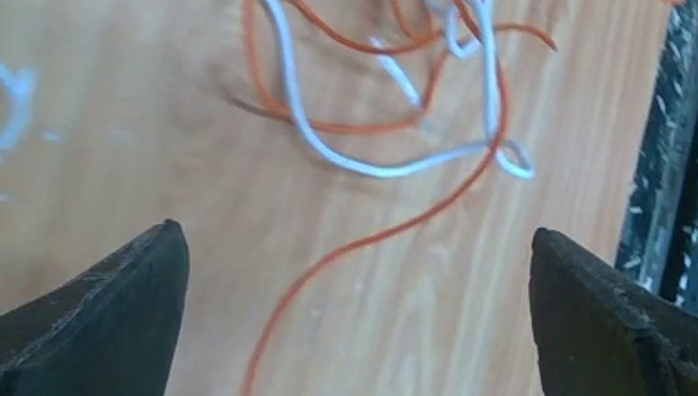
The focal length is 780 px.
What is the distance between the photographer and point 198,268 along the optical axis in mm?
210

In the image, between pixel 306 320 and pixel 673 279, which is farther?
pixel 673 279

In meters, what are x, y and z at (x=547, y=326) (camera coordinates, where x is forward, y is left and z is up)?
(0.134, -0.034, -0.022)

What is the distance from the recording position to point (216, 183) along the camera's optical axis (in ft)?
0.688

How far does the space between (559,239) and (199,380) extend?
116 mm

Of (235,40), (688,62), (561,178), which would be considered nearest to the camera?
(235,40)

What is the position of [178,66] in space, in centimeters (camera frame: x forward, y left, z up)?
(20.2, 4.4, 3.4)

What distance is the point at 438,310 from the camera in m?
0.251

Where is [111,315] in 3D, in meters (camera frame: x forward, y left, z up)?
(0.104, 0.031, -0.015)

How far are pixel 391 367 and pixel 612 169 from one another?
4.47 inches

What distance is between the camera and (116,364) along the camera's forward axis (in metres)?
0.107

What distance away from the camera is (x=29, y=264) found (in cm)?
18.8

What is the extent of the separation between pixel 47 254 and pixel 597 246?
0.623 feet

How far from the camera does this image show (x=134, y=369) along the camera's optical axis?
0.379 feet

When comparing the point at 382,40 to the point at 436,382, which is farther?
the point at 436,382

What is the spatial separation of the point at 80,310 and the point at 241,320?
11.8 centimetres

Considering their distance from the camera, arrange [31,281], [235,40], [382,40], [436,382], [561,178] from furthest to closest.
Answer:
[561,178] > [436,382] > [382,40] > [235,40] > [31,281]

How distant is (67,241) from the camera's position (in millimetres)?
192

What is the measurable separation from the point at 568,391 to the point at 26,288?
0.426 feet

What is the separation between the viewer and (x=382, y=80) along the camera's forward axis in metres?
0.233

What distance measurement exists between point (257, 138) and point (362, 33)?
45 millimetres

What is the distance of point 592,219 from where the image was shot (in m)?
0.284

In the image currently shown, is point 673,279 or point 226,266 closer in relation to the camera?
point 226,266
